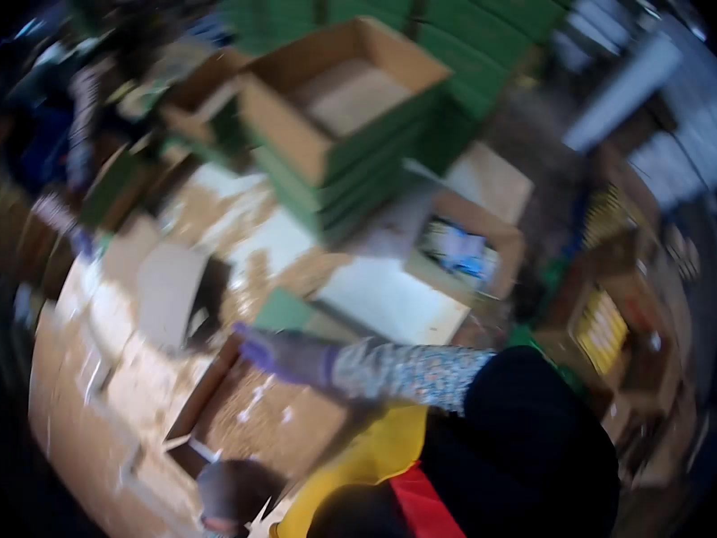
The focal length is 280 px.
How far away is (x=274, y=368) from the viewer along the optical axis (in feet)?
1.071

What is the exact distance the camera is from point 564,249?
4.375 ft

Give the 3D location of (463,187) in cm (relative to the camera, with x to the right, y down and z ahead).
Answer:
(31.2, -24.1, 75.4)

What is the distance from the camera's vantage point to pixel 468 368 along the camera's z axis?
315mm

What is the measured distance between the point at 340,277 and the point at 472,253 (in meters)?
0.342

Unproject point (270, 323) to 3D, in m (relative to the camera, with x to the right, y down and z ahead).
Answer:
(-0.171, 0.106, 0.513)

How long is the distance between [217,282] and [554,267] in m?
1.590

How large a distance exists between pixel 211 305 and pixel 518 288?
1.432m

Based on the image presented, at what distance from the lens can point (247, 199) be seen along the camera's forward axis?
733mm

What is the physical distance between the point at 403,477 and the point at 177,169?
0.904m

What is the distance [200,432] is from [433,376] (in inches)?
15.92

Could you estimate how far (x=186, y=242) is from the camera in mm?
687

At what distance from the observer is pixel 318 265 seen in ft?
2.239

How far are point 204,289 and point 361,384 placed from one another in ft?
1.638

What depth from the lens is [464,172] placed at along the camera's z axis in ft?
2.464

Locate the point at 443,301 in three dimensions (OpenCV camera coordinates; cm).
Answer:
(21.3, 8.3, 66.8)

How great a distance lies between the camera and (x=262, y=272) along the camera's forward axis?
0.671 m

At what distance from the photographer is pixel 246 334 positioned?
358mm
